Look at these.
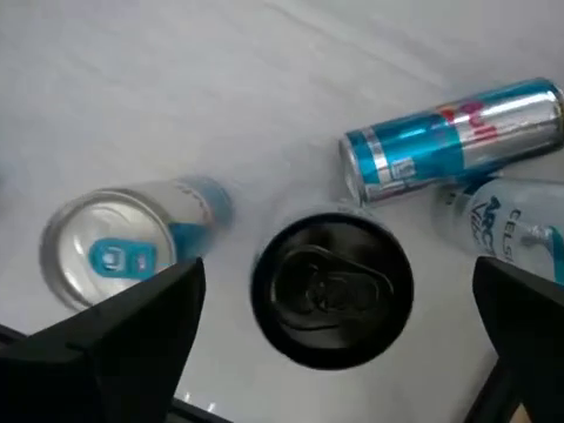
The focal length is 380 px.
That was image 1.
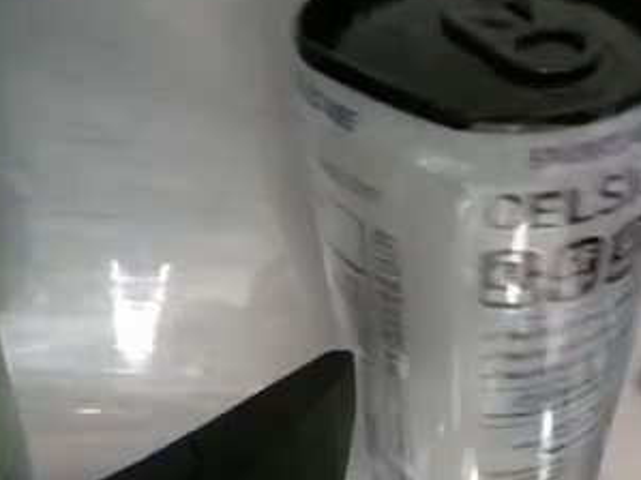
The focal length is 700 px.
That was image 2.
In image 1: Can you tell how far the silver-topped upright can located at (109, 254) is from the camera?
That's 6.0 inches.

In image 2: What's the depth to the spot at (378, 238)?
Estimated at 3.8 inches.

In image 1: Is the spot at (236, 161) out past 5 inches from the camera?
yep

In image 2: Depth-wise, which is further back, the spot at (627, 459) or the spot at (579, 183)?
The spot at (627, 459) is the more distant one.

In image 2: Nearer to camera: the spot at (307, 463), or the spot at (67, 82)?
The spot at (307, 463), by the look of it.

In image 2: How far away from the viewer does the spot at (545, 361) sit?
It's roughly 3.9 inches from the lens.

